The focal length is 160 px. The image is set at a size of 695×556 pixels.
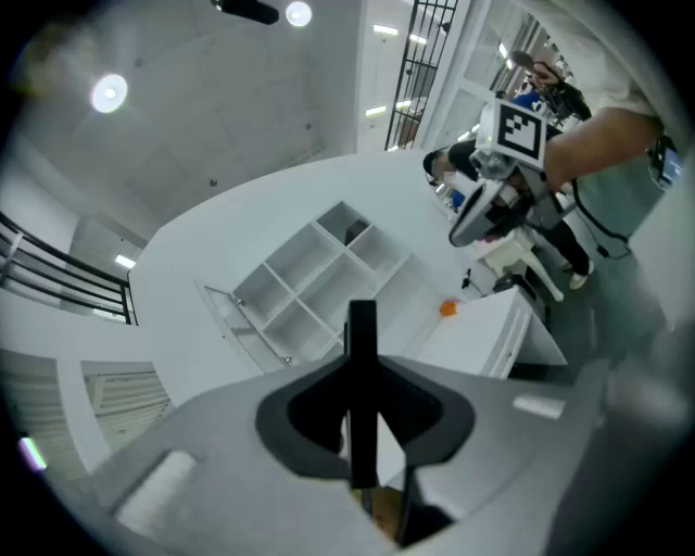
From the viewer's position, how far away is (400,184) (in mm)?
1496

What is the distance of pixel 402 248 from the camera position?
101.2 cm

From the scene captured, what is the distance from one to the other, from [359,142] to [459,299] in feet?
16.852

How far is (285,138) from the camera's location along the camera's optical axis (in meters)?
3.297

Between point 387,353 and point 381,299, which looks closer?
point 387,353

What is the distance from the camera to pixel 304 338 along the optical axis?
1.039 metres

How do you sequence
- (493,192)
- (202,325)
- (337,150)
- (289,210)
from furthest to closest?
(337,150)
(289,210)
(202,325)
(493,192)

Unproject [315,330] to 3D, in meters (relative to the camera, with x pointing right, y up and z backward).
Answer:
(-0.241, -0.360, -1.056)

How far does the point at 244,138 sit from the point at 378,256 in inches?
167.59

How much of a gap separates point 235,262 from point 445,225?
1863mm

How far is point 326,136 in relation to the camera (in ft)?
12.587

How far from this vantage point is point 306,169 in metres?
1.526

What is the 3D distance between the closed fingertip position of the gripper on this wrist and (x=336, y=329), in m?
1.000

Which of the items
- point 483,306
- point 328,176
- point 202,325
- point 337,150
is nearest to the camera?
point 483,306

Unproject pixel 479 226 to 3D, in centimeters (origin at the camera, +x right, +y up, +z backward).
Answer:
(15.8, 6.3, -16.8)

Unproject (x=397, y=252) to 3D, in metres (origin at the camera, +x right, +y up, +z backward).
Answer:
(0.317, 0.169, -1.085)

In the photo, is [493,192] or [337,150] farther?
[337,150]

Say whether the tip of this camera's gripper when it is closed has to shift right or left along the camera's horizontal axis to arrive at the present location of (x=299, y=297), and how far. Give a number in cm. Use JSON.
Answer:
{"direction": "left", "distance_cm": 30.9}

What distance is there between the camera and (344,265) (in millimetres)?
1181

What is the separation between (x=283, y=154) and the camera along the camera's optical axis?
11.872 feet

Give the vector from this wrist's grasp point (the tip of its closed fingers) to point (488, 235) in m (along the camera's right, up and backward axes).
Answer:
(0.195, 0.116, -0.088)

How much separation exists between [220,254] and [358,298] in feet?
4.028

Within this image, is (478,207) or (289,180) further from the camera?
(289,180)

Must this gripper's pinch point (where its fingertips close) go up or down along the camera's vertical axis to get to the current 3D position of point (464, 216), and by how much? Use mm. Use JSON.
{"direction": "up", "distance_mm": 142}

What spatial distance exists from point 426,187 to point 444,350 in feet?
5.083

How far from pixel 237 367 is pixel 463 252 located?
1.915 metres

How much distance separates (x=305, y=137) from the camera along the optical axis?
3641 millimetres
